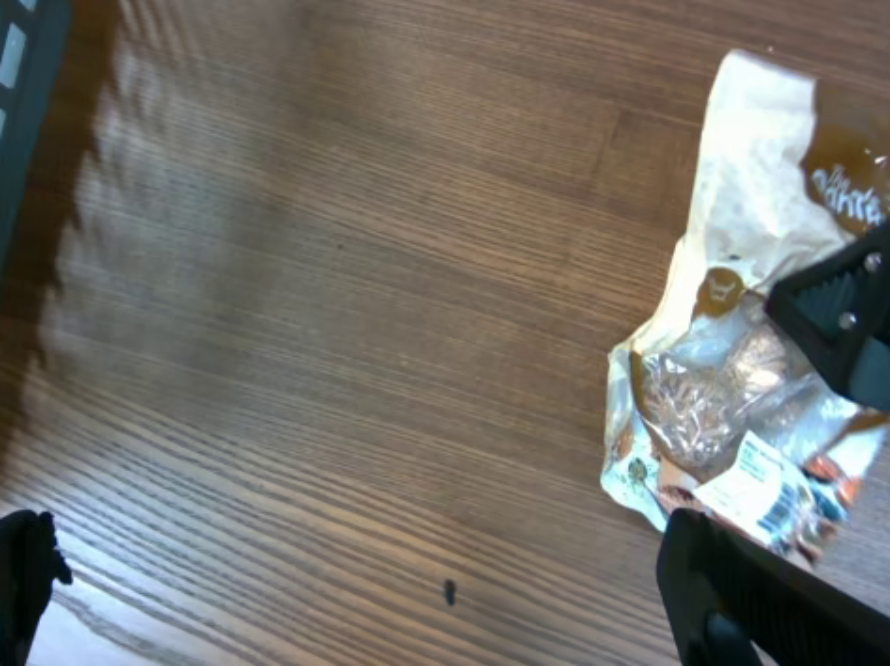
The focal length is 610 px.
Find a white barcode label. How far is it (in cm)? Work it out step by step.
Pixel: (751, 495)
Endpoints: (731, 469), (787, 519)
Apparent size = √((787 - 731)² + (519 - 469)²) = 75 px
Actual size ≈ 3.5 cm
Distance = focal length × actual size / apparent size = 610 × 3.5 / 75 = 28.5 cm
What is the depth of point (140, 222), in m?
0.32
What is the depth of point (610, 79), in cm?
30.4
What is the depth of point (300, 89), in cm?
31.5
